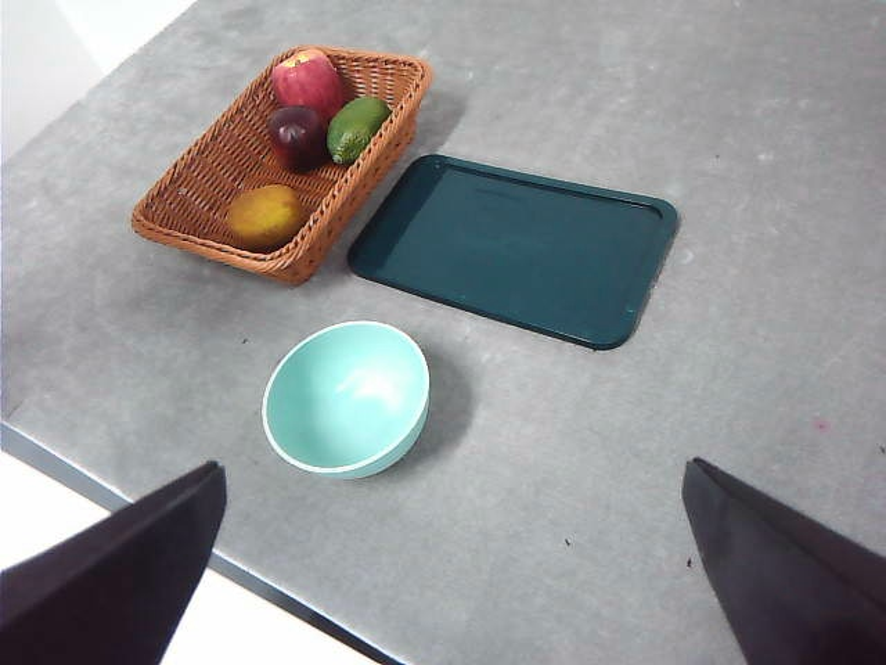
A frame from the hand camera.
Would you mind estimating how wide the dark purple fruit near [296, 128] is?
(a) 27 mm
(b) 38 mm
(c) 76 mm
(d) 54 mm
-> (d) 54 mm
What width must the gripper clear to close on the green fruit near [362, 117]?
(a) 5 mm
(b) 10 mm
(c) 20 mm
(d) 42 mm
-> (d) 42 mm
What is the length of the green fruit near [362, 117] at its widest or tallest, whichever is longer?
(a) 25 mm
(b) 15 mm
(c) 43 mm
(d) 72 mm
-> (d) 72 mm
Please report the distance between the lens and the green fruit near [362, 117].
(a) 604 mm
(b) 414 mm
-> (a) 604 mm
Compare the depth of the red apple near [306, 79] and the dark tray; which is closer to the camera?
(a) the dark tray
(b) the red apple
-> (a) the dark tray
